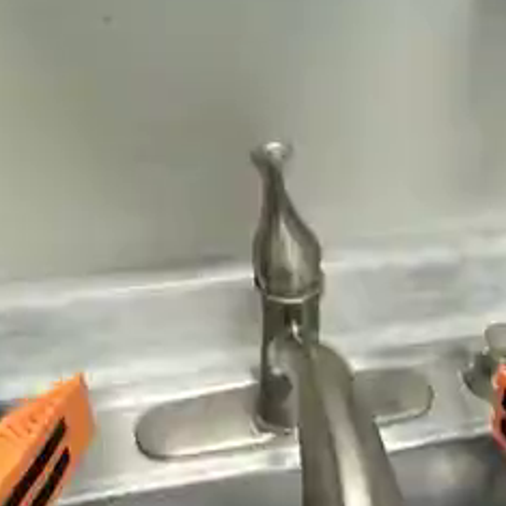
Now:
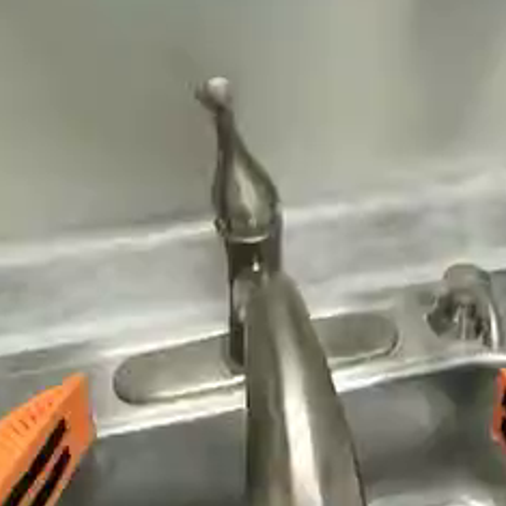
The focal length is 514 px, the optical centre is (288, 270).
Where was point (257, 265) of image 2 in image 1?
[296, 325]
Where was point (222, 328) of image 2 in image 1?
[250, 379]
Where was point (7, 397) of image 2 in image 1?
hidden
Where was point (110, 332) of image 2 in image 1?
[132, 379]
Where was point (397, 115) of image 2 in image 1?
[440, 167]
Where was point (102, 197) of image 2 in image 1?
[132, 240]
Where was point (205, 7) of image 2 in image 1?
[253, 57]
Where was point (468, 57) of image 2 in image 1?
out of view
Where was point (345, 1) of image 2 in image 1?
[396, 54]
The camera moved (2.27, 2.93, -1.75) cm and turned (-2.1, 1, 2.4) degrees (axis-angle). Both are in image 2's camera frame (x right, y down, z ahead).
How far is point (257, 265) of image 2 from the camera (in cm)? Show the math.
Match in image 1: (296, 325)
Lens distortion: small
Without the rotation = (296, 325) rotated by (2.1, -1, -2.4) degrees = (289, 306)
Disparity in y = 306 − 265 = 41 px
Pixels from centre = 306 − 270 = 36 px
Depth = (focal length × move down − pixels from centre × move ahead) / disparity = (514 × 2.93 − 36 × (-1.75)) / 41 = (1506.02 − (-63)) / 41 = 1569.02 / 41 = 38.3 cm
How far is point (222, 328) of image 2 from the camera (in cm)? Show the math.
Match in image 1: (250, 379)
Lens distortion: small
Without the rotation = (250, 379) rotated by (2.1, -1, -2.4) degrees = (245, 361)
Disparity in y = 361 − 328 = 33 px
Pixels from centre = 361 − 270 = 91 px
Depth = (focal length × move down − pixels from centre × move ahead) / disparity = (514 × 2.93 − 91 × (-1.75)) / 33 = (1506.02 − (-159.25)) / 33 = 1665.27 / 33 = 50.5 cm
